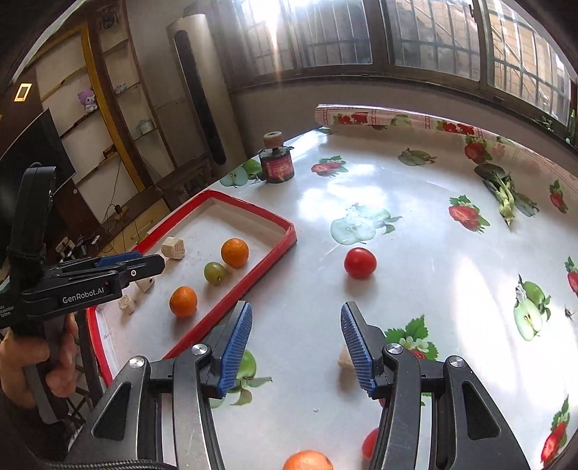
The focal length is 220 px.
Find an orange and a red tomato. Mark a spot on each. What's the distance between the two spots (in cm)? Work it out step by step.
Orange: pixel (233, 250), depth ≈ 25.5 cm
Red tomato: pixel (360, 263), depth ≈ 22.0 cm
Gap across the image ≈ 13.9 cm
Depth gap = 25.5 − 22.0 = 3.5 cm
Distance = √(gap across the image² + depth gap²) = √(13.9² + 3.5²) = 14.3 cm
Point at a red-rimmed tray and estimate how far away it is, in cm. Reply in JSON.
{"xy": [213, 217], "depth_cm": 35.2}
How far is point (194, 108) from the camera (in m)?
1.486
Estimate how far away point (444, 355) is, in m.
0.155
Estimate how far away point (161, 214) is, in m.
1.566
